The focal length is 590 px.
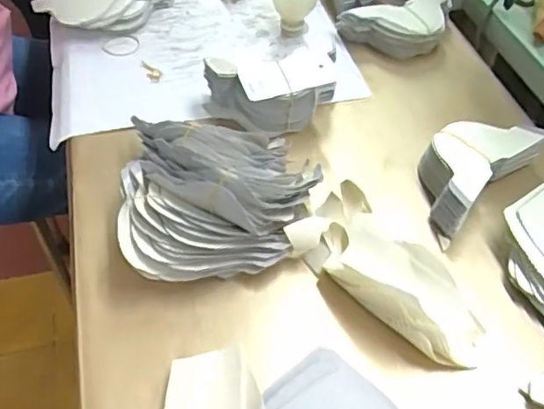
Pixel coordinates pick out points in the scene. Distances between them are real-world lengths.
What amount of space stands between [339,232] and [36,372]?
0.905 metres

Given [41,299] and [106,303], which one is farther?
[41,299]

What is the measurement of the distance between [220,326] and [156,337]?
0.055 metres

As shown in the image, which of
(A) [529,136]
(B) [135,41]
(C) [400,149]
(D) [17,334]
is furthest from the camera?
(D) [17,334]

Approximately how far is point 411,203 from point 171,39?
38.1cm

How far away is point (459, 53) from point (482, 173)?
0.246 metres

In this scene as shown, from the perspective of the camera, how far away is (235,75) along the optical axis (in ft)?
2.039

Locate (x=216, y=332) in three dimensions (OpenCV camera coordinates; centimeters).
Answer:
(-4.8, 11.0, 50.8)

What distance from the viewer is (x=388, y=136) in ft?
2.189

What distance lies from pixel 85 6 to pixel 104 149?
0.211 meters

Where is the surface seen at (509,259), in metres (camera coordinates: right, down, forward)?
(0.215, 0.050, 0.537)

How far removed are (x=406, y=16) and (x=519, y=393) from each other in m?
0.468

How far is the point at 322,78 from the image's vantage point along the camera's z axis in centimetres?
62.5

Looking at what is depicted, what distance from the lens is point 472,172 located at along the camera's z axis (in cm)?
56.2

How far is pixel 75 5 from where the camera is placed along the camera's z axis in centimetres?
73.0

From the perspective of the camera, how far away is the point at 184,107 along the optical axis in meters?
0.682

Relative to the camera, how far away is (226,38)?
763 millimetres

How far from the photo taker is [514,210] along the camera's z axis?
0.544 m

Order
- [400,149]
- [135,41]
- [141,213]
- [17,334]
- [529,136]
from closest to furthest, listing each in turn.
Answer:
1. [141,213]
2. [529,136]
3. [400,149]
4. [135,41]
5. [17,334]

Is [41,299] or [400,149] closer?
[400,149]

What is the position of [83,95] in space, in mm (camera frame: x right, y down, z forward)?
(-218, -126, 674)

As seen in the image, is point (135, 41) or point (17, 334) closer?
point (135, 41)

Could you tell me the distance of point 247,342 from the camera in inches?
19.96
